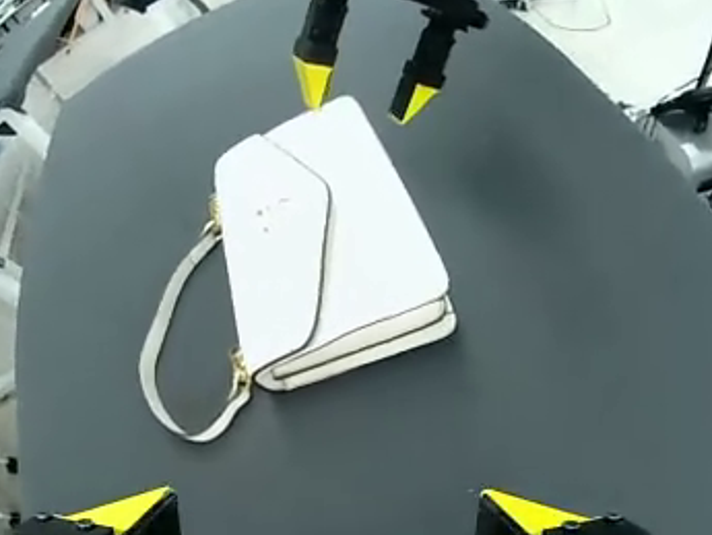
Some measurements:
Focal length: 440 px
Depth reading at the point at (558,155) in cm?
The depth is 34.9 cm.
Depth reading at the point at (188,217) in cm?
The depth is 40.2 cm.
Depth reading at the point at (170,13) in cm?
The depth is 136.2 cm.
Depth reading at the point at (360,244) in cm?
The depth is 26.9 cm.
